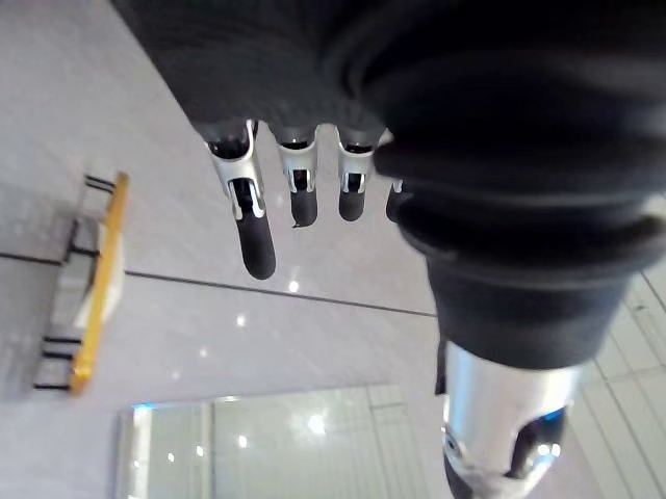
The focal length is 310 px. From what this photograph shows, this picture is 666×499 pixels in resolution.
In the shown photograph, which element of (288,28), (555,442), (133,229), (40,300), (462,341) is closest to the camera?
(288,28)

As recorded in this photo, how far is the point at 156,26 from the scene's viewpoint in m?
0.066

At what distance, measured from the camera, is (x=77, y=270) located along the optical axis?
0.388 m

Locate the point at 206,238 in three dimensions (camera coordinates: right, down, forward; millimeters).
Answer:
(-249, -38, 578)

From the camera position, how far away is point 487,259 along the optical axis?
0.065 m

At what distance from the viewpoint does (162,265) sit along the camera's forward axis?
0.503m

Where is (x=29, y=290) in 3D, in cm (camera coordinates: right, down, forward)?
(-38.1, 3.8, 38.2)

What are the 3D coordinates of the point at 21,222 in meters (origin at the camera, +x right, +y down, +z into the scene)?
(-0.419, -0.048, 0.407)

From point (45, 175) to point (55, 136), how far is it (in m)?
0.078

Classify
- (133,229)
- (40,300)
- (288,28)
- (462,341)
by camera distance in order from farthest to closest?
(133,229) > (40,300) > (462,341) > (288,28)

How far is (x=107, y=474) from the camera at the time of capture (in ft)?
1.162

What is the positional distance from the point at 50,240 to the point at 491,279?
55.1cm

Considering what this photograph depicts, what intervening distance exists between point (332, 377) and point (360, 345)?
0.115 meters

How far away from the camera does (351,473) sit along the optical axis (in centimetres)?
55.5

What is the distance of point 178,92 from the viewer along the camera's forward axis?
8.1cm

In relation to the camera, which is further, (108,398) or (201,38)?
(108,398)

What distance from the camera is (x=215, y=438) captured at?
441 millimetres

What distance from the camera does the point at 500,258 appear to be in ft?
0.209

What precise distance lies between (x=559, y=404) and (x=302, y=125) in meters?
0.118

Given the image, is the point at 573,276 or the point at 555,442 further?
the point at 555,442

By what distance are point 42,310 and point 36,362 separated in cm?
6.3

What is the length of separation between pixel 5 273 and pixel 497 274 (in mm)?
535

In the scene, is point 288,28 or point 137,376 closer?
point 288,28
